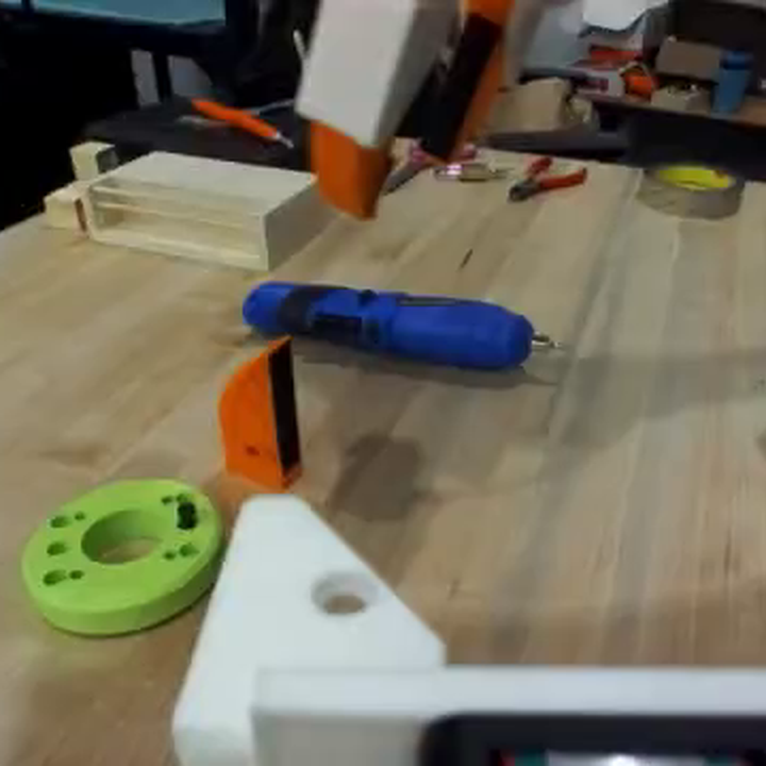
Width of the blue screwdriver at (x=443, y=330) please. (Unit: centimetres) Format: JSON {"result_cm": 4.1}
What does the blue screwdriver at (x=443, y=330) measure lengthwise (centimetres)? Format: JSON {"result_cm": 22.6}
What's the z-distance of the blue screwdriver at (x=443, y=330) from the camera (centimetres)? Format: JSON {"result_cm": 51.2}
